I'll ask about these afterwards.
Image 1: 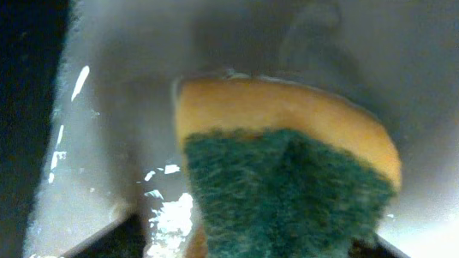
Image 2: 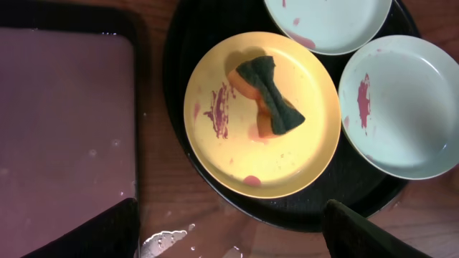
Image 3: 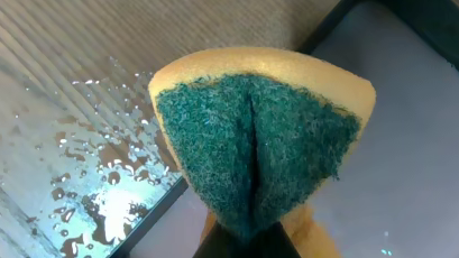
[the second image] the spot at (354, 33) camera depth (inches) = 11.7
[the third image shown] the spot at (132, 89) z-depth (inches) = 9.5
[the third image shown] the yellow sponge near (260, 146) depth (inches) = 3.3
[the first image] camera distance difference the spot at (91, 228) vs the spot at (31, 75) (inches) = 1.2
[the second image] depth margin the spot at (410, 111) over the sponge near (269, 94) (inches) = 2.6
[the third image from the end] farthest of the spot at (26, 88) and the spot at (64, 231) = spot at (64, 231)
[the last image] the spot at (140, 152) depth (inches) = 9.5
